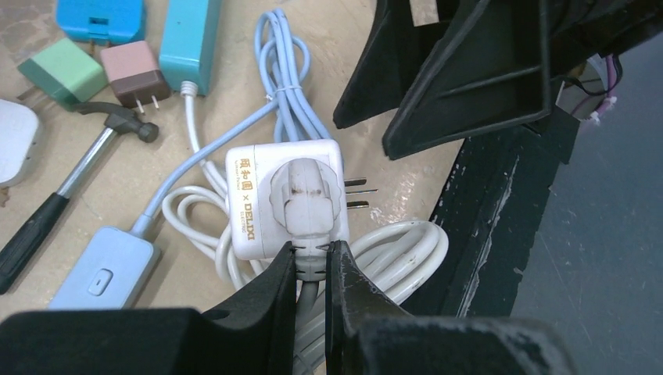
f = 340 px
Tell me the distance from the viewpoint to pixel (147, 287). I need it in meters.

Its depth is about 0.268 m.

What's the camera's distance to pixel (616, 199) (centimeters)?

Pixel (616, 199) sits about 39.7 cm away.

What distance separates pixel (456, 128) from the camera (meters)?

0.168 m.

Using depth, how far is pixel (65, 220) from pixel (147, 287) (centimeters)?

The distance is about 8.3 cm.

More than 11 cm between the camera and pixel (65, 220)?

yes

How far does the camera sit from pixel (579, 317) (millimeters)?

Pixel (579, 317) sits about 350 mm away.

